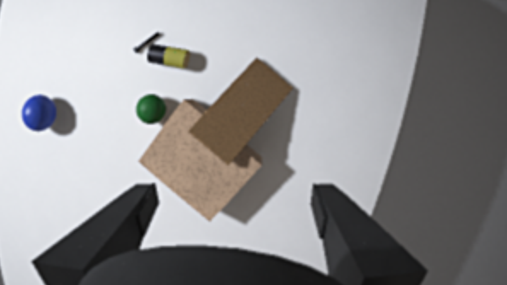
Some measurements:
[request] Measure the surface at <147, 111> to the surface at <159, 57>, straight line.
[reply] 2.8 in
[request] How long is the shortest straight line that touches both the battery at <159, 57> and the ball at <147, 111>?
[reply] 1.5 in
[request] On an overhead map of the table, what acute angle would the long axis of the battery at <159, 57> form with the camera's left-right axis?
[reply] 14 deg
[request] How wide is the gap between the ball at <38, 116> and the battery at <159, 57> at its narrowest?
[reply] 6.4 in
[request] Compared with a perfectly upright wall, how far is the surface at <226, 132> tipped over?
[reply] 65 deg
